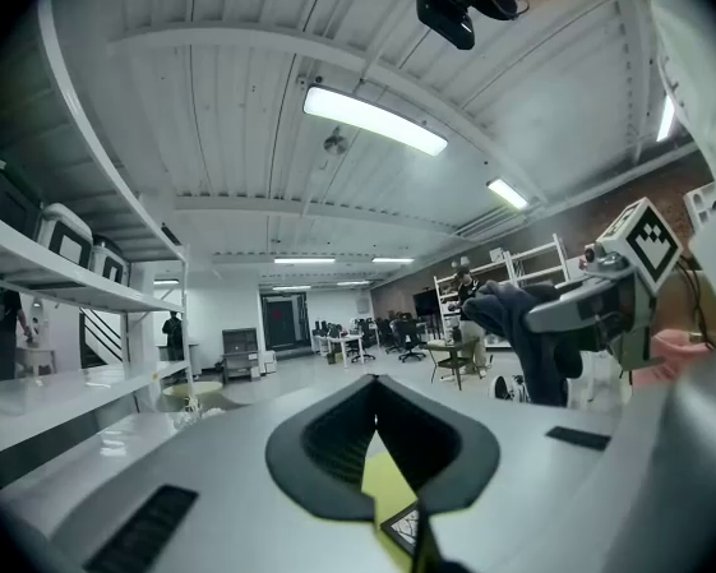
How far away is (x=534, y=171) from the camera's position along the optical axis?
201.8cm

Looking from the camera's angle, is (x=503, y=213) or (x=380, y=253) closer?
(x=503, y=213)

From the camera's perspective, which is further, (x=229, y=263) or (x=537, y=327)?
(x=229, y=263)

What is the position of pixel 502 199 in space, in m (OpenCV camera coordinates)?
(2.678, -1.625, 2.867)

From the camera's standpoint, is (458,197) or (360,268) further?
(360,268)

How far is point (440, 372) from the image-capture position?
3.15 metres

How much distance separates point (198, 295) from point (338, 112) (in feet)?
17.25

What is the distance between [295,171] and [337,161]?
1.640 ft

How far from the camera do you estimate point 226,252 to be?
3636 mm

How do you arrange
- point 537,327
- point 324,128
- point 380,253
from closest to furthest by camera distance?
1. point 537,327
2. point 324,128
3. point 380,253

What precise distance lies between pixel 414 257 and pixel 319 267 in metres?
2.66

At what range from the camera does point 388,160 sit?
1978 mm

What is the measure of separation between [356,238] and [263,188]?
7.295ft

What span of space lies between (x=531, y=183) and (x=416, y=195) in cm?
182.5

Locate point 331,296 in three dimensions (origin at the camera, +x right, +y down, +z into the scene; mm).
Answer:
(-834, 319, 5950)

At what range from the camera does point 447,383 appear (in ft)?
8.66

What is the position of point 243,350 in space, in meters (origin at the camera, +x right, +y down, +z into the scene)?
(-2.918, 1.621, 4.395)

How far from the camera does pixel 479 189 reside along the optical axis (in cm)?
261.0

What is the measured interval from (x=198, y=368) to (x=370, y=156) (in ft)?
18.15

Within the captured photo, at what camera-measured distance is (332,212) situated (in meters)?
2.74

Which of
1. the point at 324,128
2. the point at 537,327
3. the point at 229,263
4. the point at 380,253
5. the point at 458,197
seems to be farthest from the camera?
the point at 380,253

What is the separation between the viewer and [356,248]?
4.59m

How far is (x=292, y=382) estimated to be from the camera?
394.5 cm
